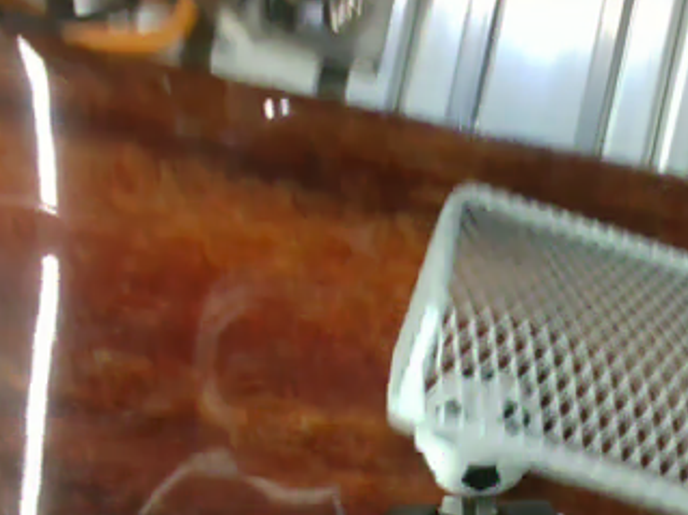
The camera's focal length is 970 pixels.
> Kindly provide the distance between the surface at 363,190 and the surface at 658,388. [inches]
4.2 in
> Compute the depth of the surface at 363,190 in camera coordinates. [inches]
11.4 in
> How far is the surface at 20,356 from me, looking through this camera (inches)?
11.7 in
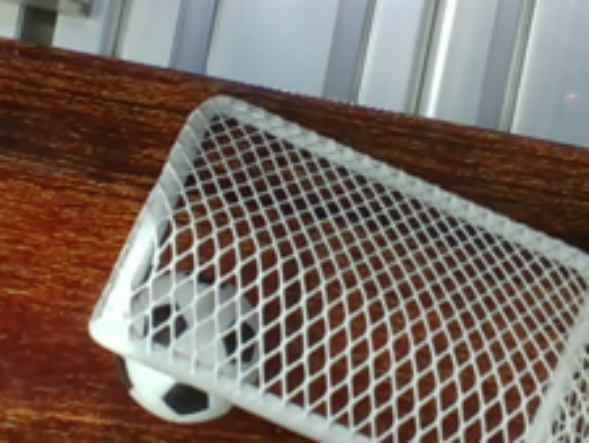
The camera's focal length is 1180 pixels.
> Kindly provide the distance between the surface at 524,14 and the surface at 540,106. [inches]
0.9 in
> Compute the depth of the surface at 66,242 in camera coordinates. [inches]
11.6 in
> How far is the surface at 443,231 from me, looking through this camera (inches)?
11.9 in
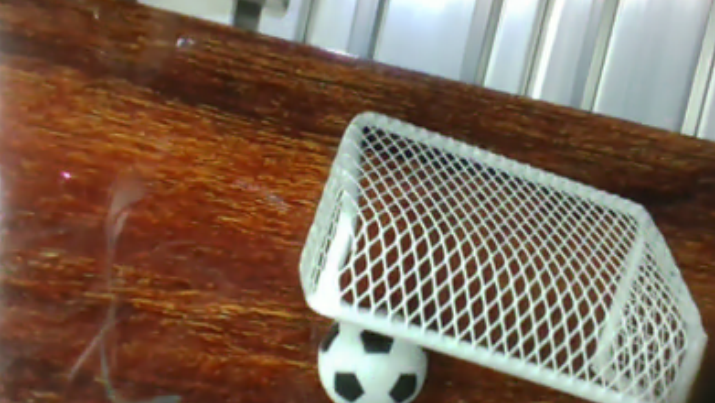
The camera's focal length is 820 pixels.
> Kindly provide the distance between the surface at 143,348 and the surface at 225,277. [inches]
1.4 in
> Compute the depth of the surface at 46,138 in camera coordinates. [inches]
10.6 in
> How far is the surface at 306,30 from me, looking through this camera (inches)?
11.1 in
